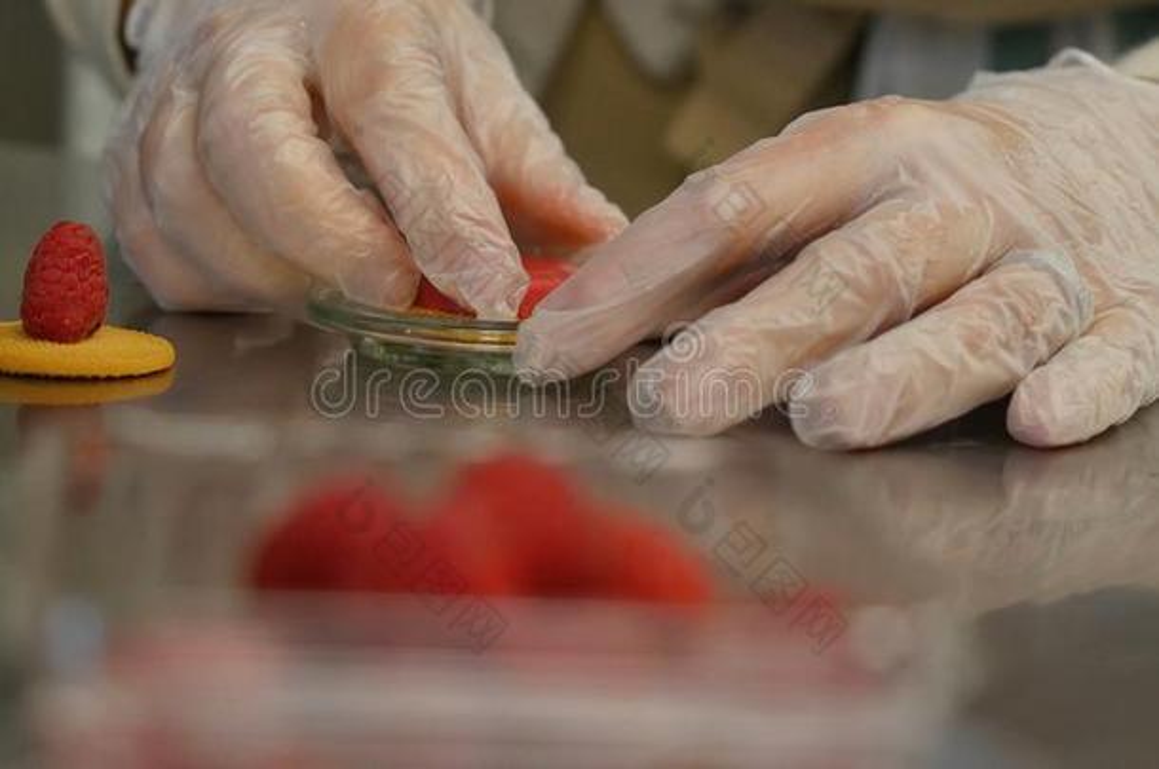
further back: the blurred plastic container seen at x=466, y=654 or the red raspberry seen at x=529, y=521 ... the red raspberry
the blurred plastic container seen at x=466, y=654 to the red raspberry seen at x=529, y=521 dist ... 6.3 cm
